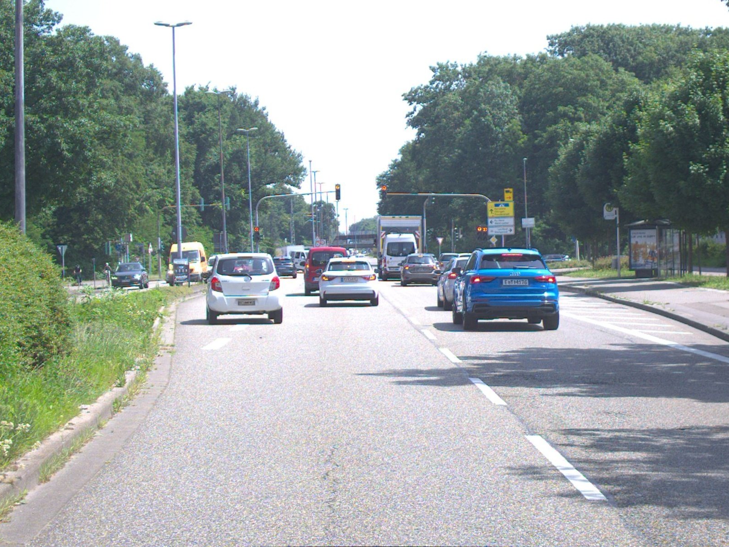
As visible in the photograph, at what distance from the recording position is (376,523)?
8687 mm

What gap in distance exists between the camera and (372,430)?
42.9 ft

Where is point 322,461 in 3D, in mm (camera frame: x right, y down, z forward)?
(-303, 1340, 11176)

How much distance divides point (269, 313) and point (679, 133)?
83.4 ft

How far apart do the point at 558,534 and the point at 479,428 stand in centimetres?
496

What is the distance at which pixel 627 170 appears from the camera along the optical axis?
68.9 metres

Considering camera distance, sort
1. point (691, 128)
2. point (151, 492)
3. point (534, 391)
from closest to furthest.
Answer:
point (151, 492) < point (534, 391) < point (691, 128)

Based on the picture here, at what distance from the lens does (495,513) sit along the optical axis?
9.00m

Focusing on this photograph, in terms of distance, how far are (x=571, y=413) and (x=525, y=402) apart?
1.09 metres

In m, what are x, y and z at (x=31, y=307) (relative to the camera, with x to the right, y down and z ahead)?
(-2.85, 0.29, 13.37)

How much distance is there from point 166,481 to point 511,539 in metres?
2.80

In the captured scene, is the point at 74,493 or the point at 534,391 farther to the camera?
the point at 534,391

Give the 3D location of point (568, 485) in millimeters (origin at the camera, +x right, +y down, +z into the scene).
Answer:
(1317, 1361, 10079)

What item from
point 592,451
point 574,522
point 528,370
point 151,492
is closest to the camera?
point 574,522

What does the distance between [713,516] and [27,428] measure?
429 centimetres

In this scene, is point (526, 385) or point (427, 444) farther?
point (526, 385)

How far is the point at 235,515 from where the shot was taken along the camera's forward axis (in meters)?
8.90

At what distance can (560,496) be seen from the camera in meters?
9.58

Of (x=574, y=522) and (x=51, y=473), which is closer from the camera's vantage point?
(x=574, y=522)

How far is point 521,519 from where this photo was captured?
877cm

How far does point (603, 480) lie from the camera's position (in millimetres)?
10426

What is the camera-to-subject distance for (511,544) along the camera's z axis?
8053mm

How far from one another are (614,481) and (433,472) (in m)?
1.23
